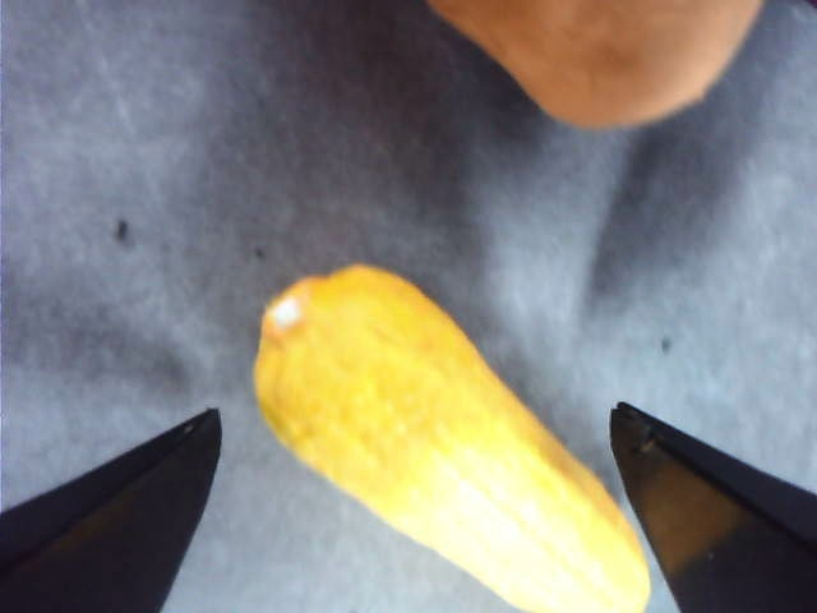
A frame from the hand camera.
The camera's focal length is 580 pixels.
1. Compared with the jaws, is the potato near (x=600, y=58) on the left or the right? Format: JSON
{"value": "right"}
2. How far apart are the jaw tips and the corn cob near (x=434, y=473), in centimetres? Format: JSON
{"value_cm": 1.8}
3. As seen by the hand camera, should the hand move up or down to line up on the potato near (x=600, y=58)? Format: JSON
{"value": "up"}
